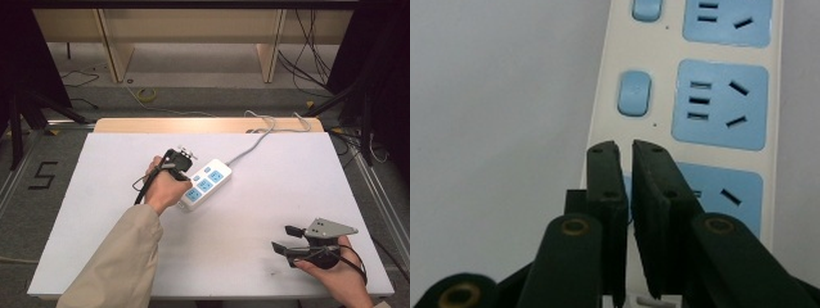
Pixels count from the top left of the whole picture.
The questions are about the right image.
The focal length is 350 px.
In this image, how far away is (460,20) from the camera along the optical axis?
188 millimetres

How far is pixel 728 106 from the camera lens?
0.136 meters

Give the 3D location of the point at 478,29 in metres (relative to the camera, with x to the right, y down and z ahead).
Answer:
(-0.074, -0.068, 0.186)

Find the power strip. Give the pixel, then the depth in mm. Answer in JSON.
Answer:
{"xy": [694, 74], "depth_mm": 139}

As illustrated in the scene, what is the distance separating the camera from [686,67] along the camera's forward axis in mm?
140

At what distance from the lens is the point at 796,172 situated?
0.160 metres

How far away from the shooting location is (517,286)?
6.3 cm

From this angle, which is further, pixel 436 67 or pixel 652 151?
pixel 436 67

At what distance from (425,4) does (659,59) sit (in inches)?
5.65

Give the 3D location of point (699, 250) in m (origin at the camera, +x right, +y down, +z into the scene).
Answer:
(0.016, 0.018, 0.068)

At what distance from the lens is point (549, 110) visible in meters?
0.172

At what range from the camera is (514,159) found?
0.168 m

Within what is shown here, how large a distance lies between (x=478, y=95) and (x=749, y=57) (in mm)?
129

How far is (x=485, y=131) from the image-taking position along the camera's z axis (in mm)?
172

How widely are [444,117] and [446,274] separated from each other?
0.252ft

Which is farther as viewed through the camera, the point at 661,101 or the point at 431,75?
the point at 431,75

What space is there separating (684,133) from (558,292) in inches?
3.62

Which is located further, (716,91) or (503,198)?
(503,198)
